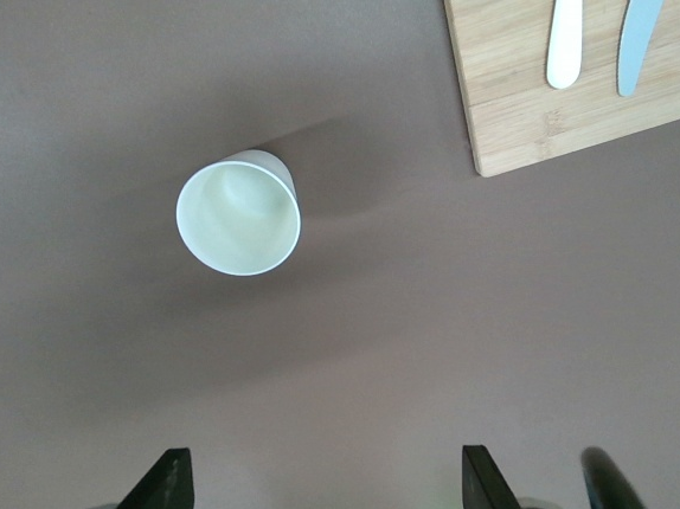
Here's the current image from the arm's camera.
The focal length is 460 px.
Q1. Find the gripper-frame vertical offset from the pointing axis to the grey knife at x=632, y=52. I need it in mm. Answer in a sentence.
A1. The up/down move of the end effector in its own frame that lines it up with the grey knife at x=632, y=52 is 201 millimetres up.

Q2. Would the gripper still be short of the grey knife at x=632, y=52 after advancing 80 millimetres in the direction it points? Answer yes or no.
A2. yes

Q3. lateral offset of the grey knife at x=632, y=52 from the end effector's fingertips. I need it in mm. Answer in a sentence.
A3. Relative to the jaws, the side-to-side position of the grey knife at x=632, y=52 is 201 millimetres right.

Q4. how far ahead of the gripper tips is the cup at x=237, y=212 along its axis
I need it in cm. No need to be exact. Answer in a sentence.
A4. The fingertips would draw level with the cup at x=237, y=212 after a forward move of 21 centimetres.

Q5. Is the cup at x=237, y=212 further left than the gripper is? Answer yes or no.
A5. yes

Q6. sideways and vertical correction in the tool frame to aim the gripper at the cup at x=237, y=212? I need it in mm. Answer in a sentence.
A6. The sideways and vertical offset from the gripper's axis to the cup at x=237, y=212 is 81 millimetres left and 94 millimetres up.

